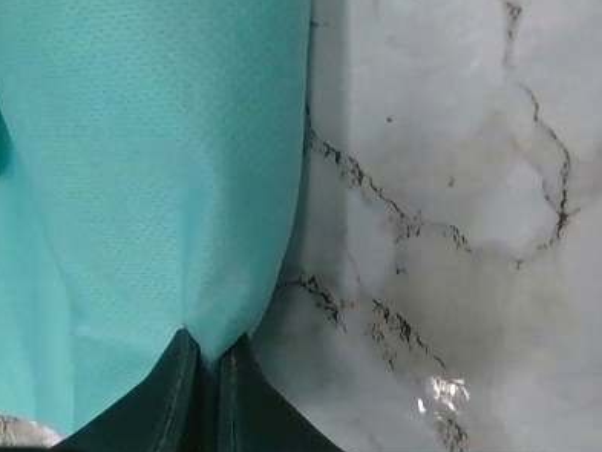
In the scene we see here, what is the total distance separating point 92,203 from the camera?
14.5 cm

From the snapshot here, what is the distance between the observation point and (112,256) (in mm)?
148

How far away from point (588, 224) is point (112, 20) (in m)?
0.110

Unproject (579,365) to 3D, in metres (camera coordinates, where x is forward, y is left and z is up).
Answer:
(0.141, -0.063, -0.032)

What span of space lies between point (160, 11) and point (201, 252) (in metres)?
0.051

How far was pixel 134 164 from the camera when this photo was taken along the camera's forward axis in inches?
5.42

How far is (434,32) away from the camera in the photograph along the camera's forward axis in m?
0.135

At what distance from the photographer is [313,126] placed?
149mm

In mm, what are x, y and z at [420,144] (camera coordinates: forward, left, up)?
(142, -27, 18)

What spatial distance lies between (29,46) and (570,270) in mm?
133

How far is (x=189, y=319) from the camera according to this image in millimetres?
132

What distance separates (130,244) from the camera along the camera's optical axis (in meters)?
0.145

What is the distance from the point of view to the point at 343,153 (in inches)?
5.81

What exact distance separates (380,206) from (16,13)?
0.096 m

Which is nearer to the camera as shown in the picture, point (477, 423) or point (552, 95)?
point (552, 95)

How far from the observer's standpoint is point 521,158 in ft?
0.445

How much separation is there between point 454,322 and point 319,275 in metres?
0.035

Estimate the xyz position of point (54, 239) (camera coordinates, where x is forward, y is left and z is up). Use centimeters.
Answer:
(15.4, 6.5, -0.4)

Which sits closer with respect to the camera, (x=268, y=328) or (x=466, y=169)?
(x=466, y=169)

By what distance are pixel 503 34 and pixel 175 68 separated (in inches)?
2.70
